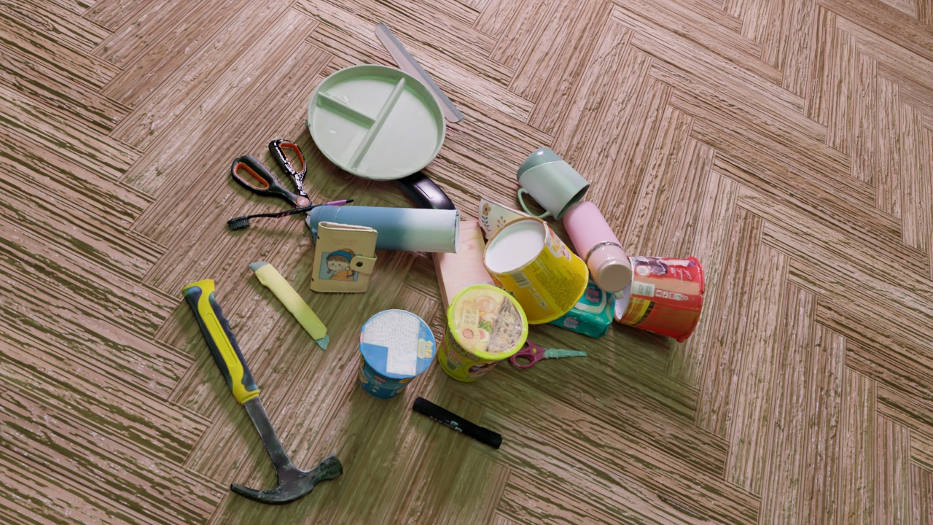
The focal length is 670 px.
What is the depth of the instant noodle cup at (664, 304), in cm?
106.2
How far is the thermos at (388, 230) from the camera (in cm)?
97.7
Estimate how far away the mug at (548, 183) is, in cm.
115.6
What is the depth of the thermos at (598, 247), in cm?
107.1
